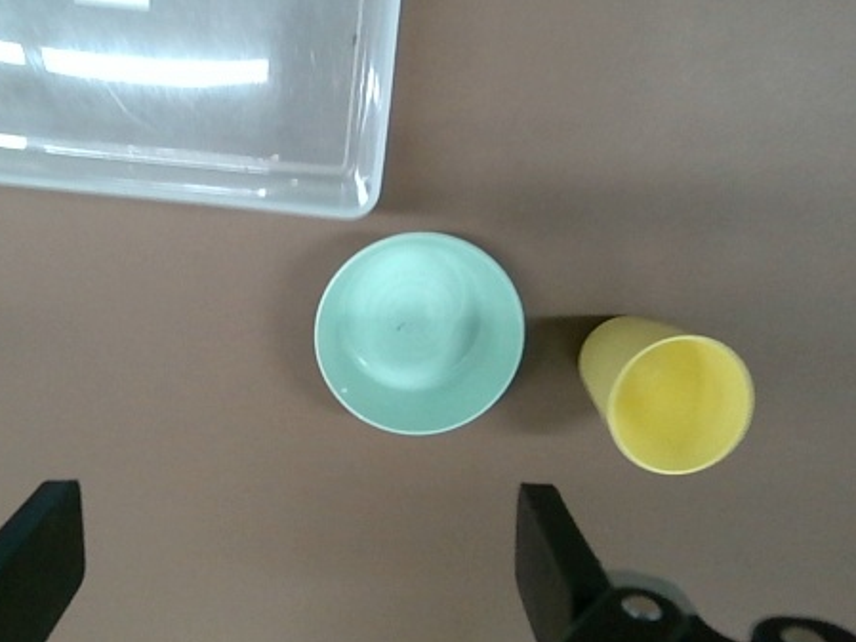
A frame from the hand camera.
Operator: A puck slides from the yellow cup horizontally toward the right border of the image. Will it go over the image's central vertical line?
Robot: no
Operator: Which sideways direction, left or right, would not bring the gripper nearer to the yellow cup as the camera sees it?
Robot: left
